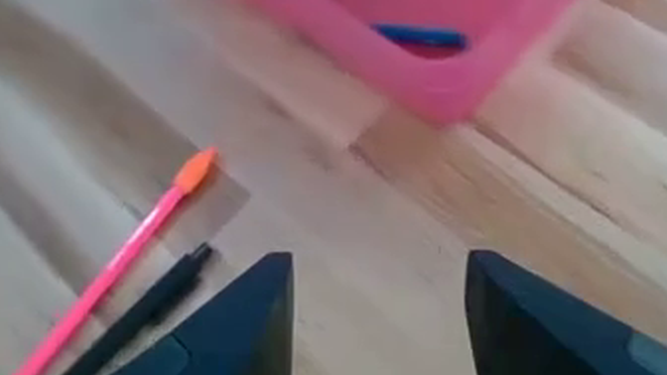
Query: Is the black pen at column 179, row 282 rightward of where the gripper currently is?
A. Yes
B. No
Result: B
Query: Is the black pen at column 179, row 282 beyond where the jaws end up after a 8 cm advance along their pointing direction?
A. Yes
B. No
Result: A
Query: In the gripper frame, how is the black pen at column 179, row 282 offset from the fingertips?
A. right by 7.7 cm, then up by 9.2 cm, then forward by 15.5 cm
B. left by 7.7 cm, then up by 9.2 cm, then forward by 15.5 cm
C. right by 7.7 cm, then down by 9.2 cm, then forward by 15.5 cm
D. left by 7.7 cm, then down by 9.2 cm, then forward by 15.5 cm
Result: D
